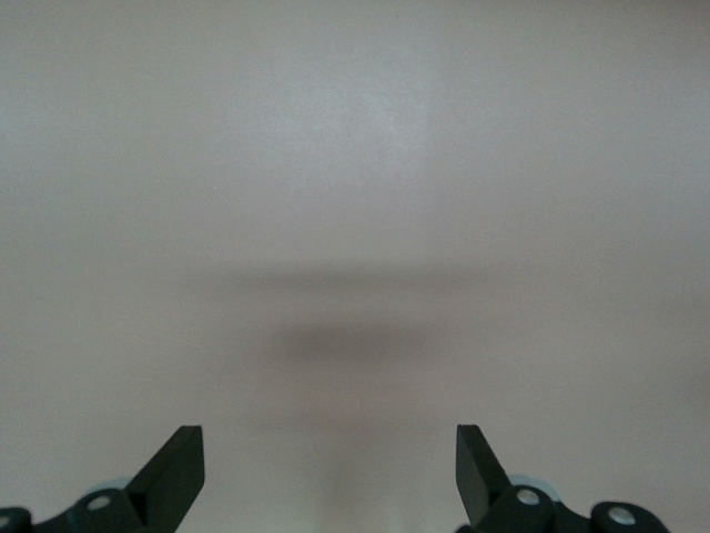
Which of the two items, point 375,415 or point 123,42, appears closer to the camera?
point 123,42

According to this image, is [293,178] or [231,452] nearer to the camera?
[293,178]

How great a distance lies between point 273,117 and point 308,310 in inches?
9.92

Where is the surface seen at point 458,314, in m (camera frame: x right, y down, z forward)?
(0.136, 0.059, 0.584)

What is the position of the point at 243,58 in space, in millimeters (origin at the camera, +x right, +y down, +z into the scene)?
(-139, -257, 516)

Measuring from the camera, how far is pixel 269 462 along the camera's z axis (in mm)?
630

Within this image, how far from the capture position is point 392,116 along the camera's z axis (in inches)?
20.89

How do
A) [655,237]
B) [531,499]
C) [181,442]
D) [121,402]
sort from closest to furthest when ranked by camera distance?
[531,499]
[181,442]
[655,237]
[121,402]

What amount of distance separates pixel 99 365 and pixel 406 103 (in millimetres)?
547

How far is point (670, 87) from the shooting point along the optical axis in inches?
20.61

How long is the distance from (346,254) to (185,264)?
214 millimetres

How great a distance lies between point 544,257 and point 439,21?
1.053 ft

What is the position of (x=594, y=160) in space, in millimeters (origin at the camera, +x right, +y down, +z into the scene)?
(299, -141, 542)

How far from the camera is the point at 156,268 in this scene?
0.571m

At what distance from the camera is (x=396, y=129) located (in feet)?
1.751

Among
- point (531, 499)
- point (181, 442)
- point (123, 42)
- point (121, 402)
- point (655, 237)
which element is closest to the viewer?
point (531, 499)

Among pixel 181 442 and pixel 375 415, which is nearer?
pixel 181 442

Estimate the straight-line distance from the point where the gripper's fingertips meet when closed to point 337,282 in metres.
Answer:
0.414

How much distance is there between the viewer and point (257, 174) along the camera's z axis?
54.5cm

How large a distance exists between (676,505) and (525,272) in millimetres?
441

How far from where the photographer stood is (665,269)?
1.874 feet

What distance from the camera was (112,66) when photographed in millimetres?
518

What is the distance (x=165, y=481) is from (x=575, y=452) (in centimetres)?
65.8

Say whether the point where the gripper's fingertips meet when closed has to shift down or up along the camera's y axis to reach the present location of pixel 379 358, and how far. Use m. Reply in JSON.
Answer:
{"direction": "down", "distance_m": 0.058}

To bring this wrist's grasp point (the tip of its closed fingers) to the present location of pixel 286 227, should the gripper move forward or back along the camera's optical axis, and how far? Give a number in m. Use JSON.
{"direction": "forward", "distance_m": 0.395}

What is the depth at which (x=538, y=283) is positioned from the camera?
1.886 ft

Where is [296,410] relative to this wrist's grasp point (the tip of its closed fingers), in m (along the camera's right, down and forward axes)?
(-0.078, 0.136, 0.449)
